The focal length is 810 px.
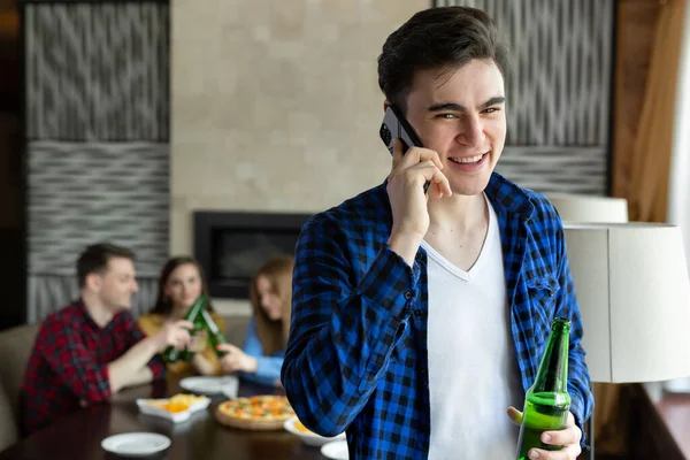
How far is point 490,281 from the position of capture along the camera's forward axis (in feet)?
3.89

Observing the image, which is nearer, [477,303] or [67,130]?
[477,303]

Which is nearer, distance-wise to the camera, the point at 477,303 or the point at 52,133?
the point at 477,303

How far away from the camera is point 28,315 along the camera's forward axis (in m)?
5.53

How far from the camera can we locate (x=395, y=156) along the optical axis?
44.7 inches

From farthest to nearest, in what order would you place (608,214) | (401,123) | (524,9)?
(524,9), (608,214), (401,123)

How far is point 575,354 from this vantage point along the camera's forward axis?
1.28 meters

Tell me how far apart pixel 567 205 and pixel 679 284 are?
1014mm

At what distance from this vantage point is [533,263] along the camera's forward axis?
121cm

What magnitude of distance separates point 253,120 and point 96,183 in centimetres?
127

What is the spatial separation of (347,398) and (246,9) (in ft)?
13.9

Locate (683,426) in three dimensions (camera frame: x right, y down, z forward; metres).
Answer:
(1.17, 0.68, 2.81)

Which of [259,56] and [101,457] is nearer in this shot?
[101,457]

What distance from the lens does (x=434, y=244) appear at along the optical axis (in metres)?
1.18

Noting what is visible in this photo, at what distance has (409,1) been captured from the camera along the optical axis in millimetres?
4727

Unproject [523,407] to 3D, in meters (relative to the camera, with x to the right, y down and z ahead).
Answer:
(0.25, 0.25, 1.13)

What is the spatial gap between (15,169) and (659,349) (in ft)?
16.3

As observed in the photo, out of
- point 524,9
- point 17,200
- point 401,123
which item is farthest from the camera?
point 17,200

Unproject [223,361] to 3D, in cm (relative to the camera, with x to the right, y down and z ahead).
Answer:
(-45, 49, 302)

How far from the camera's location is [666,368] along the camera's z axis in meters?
1.47

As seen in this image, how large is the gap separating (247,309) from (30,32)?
7.80 feet

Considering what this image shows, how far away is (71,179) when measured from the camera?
215 inches

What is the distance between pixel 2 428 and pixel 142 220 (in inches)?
108
